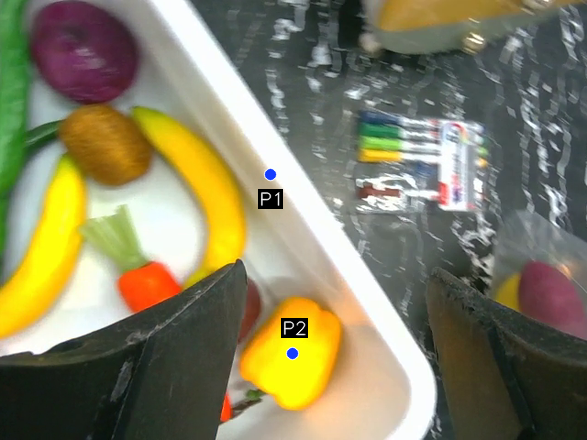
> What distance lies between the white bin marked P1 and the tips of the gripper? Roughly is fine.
I estimate 0.10 metres.
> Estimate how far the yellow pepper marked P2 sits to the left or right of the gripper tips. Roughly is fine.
Close to 0.04 metres to the left.
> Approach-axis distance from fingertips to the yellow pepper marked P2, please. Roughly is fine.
It's 0.04 metres.
